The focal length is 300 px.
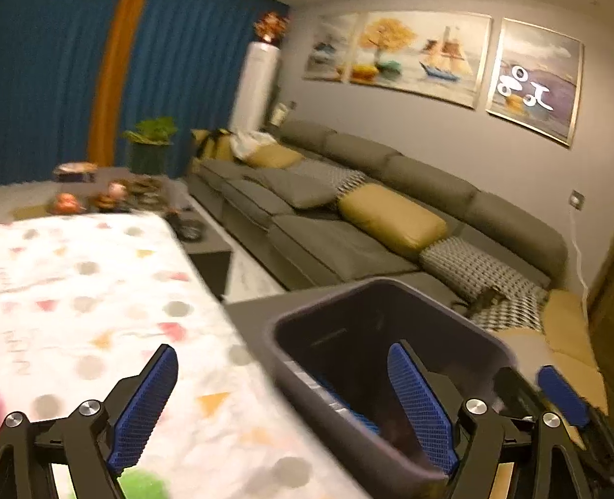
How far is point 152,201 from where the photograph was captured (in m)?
0.823

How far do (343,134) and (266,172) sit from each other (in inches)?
30.32

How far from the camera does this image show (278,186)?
6.112 feet

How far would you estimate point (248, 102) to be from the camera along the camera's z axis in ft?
9.559

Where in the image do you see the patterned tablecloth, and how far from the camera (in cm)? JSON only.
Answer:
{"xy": [56, 289], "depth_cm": 27.1}

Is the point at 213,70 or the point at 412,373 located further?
the point at 213,70

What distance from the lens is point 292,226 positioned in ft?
4.944

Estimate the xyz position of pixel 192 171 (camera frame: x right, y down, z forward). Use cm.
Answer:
(-102.7, -72.0, 253.1)

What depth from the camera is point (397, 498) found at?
17.3 cm

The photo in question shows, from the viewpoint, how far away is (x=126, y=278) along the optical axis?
34.4cm

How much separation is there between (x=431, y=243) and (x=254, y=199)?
1033mm

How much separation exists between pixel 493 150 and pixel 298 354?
185.2 cm

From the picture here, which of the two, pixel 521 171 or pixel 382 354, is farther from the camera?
pixel 521 171

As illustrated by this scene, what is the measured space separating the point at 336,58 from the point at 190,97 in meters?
1.552

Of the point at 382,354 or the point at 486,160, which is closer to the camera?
the point at 382,354

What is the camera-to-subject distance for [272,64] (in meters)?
2.812

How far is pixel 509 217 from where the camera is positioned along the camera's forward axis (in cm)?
136.6

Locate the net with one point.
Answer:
[365, 422]

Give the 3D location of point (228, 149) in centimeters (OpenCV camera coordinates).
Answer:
(-69.2, -91.7, 255.3)
